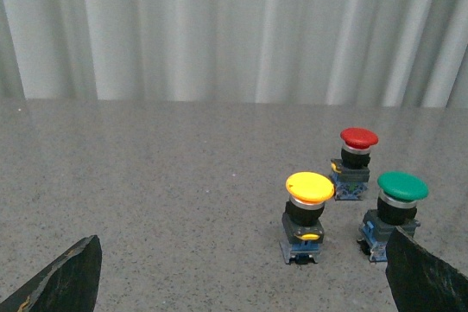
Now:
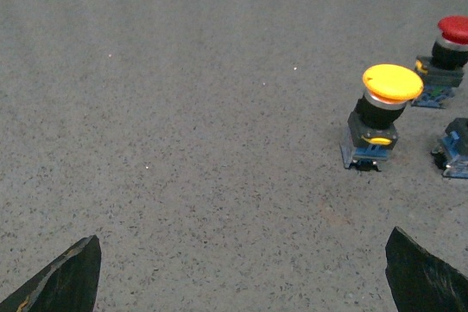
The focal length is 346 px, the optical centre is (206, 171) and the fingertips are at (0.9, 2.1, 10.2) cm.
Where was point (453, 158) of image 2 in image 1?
[373, 245]
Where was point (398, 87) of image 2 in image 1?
[314, 191]
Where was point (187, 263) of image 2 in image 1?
out of view
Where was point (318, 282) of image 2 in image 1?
out of view
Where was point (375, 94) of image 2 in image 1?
[298, 198]
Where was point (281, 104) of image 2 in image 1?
[224, 209]
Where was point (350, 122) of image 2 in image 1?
[283, 222]
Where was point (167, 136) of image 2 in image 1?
[120, 250]
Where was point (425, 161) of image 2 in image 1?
[353, 249]
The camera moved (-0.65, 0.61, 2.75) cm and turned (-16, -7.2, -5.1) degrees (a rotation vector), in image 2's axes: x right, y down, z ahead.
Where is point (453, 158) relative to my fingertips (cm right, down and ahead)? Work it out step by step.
In image 1: (373, 245)
Lens distortion: small
Without the rotation = (373, 245) rotated by (16, 7.2, 5.1) degrees = (422, 166)
Shift in x = 422 - 453 = -31 px
Pixels from centre = 422 - 206 = 216 px
Depth = (focal length * move right - pixels from centre * move ahead) / shift = (346 * (-0.65) - 216 * 2.75) / (-31) = (-224.9 - 594) / (-31) = -818.9 / (-31) = 26.4 cm
Right of the camera ≈ 19.2 cm
Down from the camera ≈ -1.0 cm
Offset = (right, down, depth) - fingertips = (19.2, -1.0, 26.4) - (0.9, 2.1, 10.2) = (18.3, -3.1, 16.2) cm
Between the fingers? no
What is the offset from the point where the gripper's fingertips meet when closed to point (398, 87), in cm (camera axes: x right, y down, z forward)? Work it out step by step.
In image 1: (314, 191)
Lens distortion: small
Without the rotation = (314, 191) rotated by (16, 7.2, 5.1) degrees = (369, 104)
Shift in x = 369 - 398 = -29 px
Pixels from centre = 369 - 206 = 163 px
Depth = (focal length * move right - pixels from centre * move ahead) / shift = (346 * (-0.65) - 163 * 2.75) / (-29) = (-224.9 - 448.25) / (-29) = -673.15 / (-29) = 23.2 cm
Right of the camera ≈ 13.1 cm
Down from the camera ≈ -5.6 cm
Offset = (right, down, depth) - fingertips = (13.1, -5.6, 23.2) - (0.9, 2.1, 10.2) = (12.2, -7.7, 13.0) cm
Between the fingers? no
